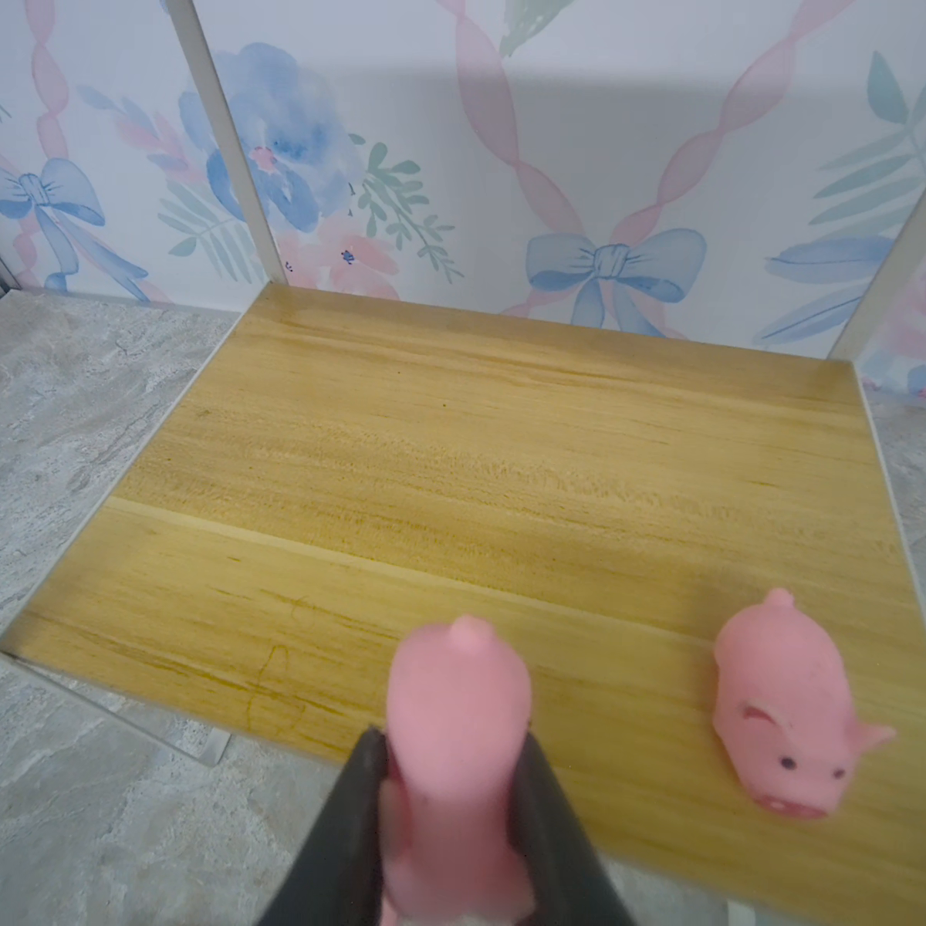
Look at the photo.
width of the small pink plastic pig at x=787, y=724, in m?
0.035m
